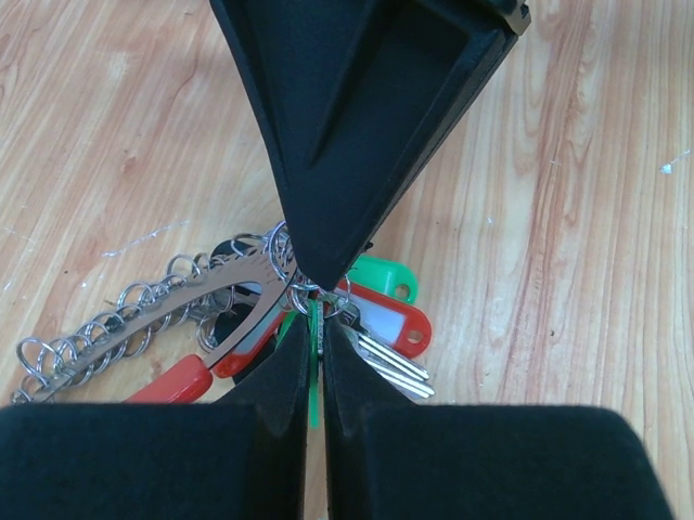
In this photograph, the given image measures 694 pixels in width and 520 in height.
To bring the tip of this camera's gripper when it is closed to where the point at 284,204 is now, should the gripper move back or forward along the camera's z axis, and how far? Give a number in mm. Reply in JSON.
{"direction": "back", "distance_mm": 21}

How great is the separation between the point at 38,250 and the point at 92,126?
0.072 metres

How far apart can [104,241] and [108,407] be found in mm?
210

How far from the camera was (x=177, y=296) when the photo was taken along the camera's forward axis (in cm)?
19.5

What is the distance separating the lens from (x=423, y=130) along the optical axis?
99 mm

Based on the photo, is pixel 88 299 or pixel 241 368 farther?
pixel 88 299

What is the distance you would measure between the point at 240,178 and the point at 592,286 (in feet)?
0.524

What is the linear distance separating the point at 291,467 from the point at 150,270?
0.596 feet

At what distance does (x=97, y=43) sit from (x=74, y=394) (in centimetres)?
19.5

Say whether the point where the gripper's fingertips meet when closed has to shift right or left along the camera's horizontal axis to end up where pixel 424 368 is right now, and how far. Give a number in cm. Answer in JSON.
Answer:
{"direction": "right", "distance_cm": 3.9}

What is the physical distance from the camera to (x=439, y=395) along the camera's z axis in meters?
0.182

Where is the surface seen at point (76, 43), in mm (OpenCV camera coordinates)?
(-157, -125, 261)

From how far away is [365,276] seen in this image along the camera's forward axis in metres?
0.190

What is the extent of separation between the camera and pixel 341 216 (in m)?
0.121

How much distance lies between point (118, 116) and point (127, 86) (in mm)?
19

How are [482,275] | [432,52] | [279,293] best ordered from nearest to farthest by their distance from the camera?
[432,52] < [279,293] < [482,275]

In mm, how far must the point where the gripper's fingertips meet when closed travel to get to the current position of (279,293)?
31

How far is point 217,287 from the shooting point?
0.622 ft

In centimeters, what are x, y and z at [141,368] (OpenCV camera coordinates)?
(-8.9, 4.7, 19.6)

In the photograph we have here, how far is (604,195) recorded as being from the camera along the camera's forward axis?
0.663 feet

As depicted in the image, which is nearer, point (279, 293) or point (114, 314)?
point (279, 293)

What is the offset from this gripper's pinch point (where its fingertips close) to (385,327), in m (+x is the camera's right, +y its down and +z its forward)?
(0.023, 0.006, 0.033)

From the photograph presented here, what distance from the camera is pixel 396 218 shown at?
20.8cm

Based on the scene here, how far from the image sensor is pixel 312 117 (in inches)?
4.45

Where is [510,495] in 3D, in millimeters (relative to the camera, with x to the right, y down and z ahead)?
(11, 16, 31)

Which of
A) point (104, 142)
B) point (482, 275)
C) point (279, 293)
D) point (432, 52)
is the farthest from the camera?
point (104, 142)

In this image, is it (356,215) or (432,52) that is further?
(356,215)
